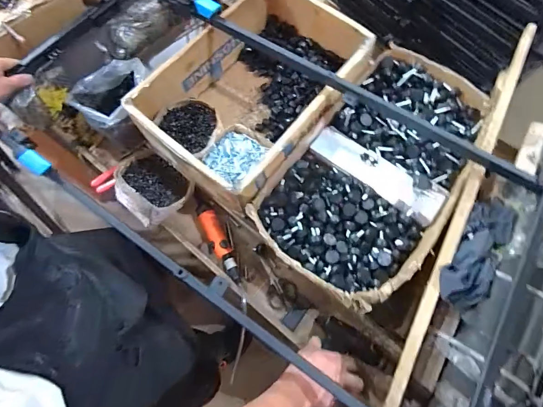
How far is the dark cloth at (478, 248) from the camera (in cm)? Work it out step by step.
Opposite edges: (505, 203), (452, 305)
Actual size across the view: about 20.7 cm
Size in the image = sqrt((505 - 452)^2 + (305 - 203)^2) = 115 px
Focal length: about 340 px
Depth = focal length * actual size / size in the image = 340 * 20.7 / 115 = 61.2 cm
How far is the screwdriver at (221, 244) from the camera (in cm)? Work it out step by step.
Opposite edges: (200, 204), (238, 283)
Actual size across the view: about 20.8 cm
Size in the image = sqrt((238 - 200)^2 + (283 - 204)^2) = 88 px
Depth = focal length * actual size / size in the image = 340 * 20.8 / 88 = 80.4 cm
